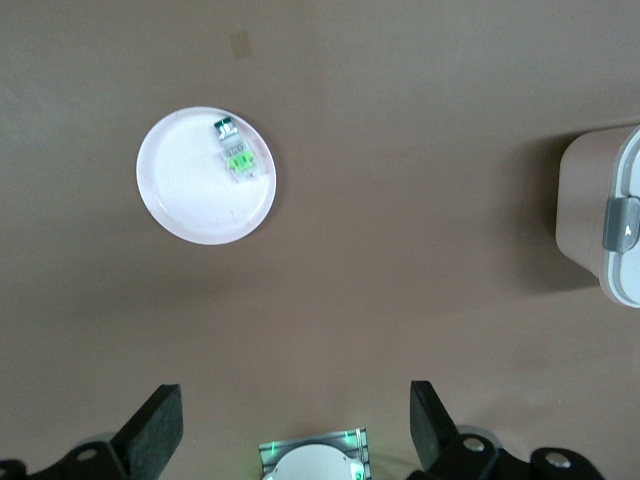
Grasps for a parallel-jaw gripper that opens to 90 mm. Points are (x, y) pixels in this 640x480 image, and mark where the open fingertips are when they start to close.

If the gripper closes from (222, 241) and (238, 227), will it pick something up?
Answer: No

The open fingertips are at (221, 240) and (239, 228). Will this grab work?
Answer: No

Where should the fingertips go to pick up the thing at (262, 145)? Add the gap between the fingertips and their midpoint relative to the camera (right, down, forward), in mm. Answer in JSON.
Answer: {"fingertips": [[225, 174], [281, 178]], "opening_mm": 78, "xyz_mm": [-97, -95, 539]}

